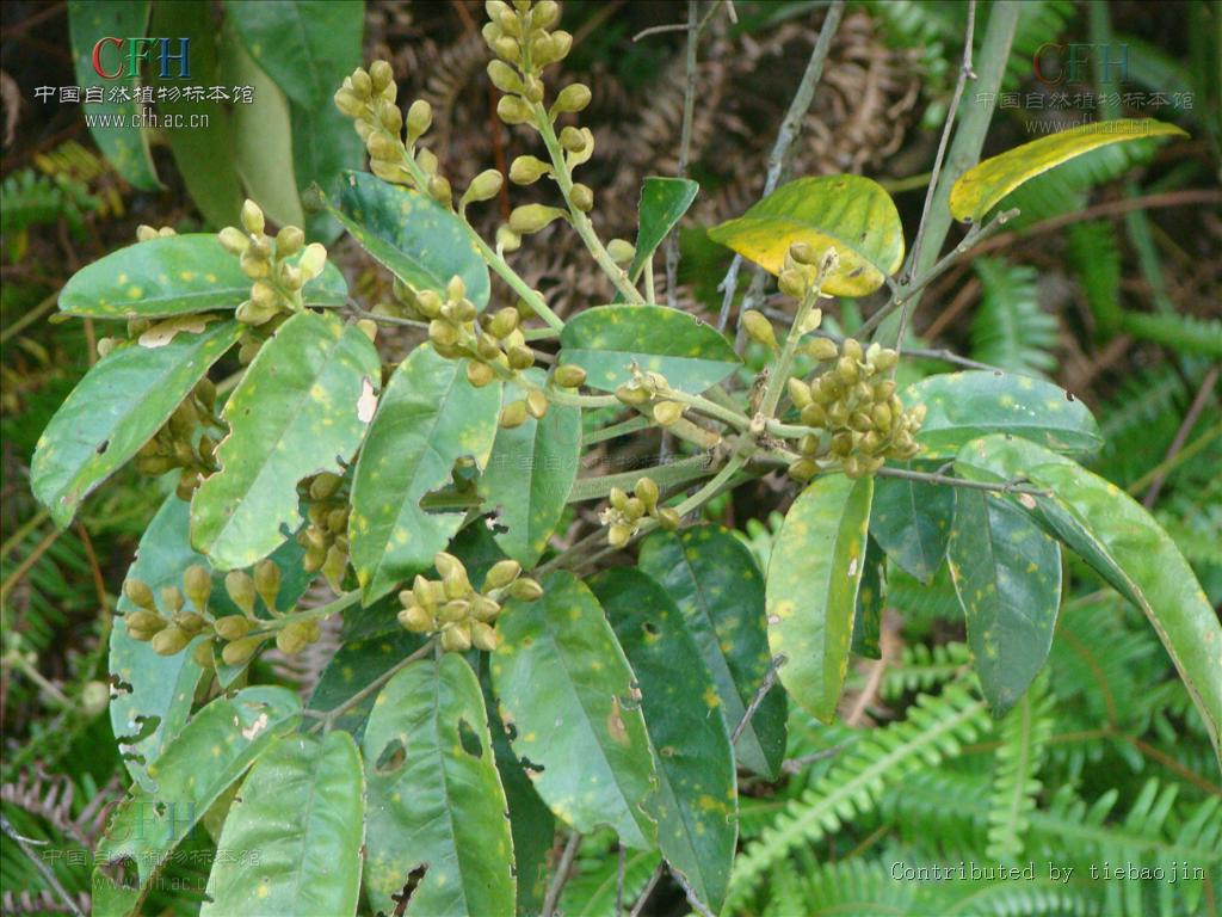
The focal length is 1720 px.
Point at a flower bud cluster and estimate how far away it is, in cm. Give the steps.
Position in the image: (463, 603)
Opposite edges: (399, 619), (541, 586)
Size in pixels = sqrt((541 - 399)^2 + (619 - 586)^2) = 146 px
Real size: about 3.9 cm
Distance from the camera = focal length * real size / size in pixels = 1720 * 3.9 / 146 = 45.9 cm
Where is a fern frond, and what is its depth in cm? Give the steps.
Position in the image: (864, 779)
Opposite edges: (729, 892), (974, 696)
Size in pixels = sqrt((974 - 729)^2 + (892 - 696)^2) = 314 px
Real size: about 13.4 cm
Distance from the camera = focal length * real size / size in pixels = 1720 * 13.4 / 314 = 73.4 cm
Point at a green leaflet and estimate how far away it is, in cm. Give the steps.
Position in the image: (174, 282)
Opposite edges: (65, 284), (341, 278)
Size in pixels = sqrt((341 - 65)^2 + (284 - 278)^2) = 276 px
Real size: about 7.6 cm
Distance from the camera = focal length * real size / size in pixels = 1720 * 7.6 / 276 = 47.4 cm
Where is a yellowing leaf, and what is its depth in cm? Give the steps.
Position in the image: (1038, 161)
Opposite edges: (951, 198), (1173, 124)
Size in pixels = sqrt((1173 - 951)^2 + (198 - 124)^2) = 234 px
Real size: about 6.9 cm
Distance from the camera = focal length * real size / size in pixels = 1720 * 6.9 / 234 = 50.7 cm
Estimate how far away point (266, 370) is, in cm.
45.0
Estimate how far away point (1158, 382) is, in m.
0.96
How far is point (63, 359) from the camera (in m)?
0.88
